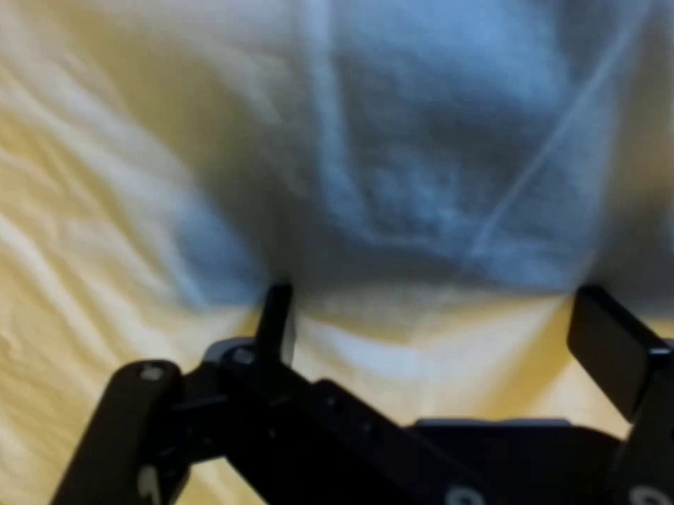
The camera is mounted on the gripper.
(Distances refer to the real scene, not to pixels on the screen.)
Q1. need distance point (38,473) to point (130,249)
Round it.
A1. 4 inches.

Q2. Which is farther out, point (130,249) or point (413,39)?
A2. Point (130,249).

Q3. Distance, point (131,374) to point (580,368)? Round it.
A3. 5 inches.

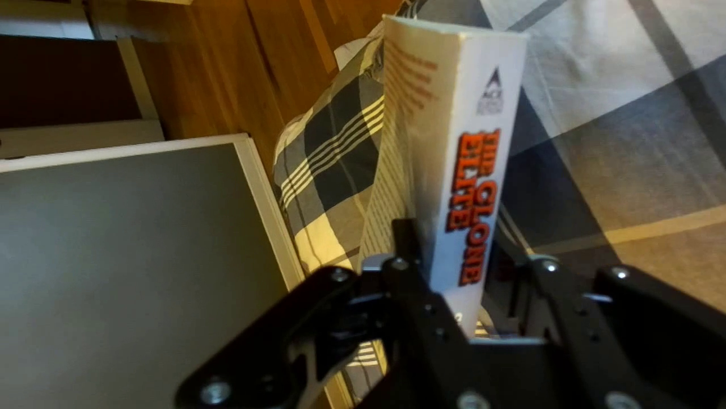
Q4. need distance point (497,387) to point (130,328)
Round it.
A4. 73 inches.

Q5. Which is farther out, point (161,326) or point (31,109)?
A5. Point (31,109).

Q6. Distance, point (695,171) to point (31,109)? Round it.
A6. 137 inches.

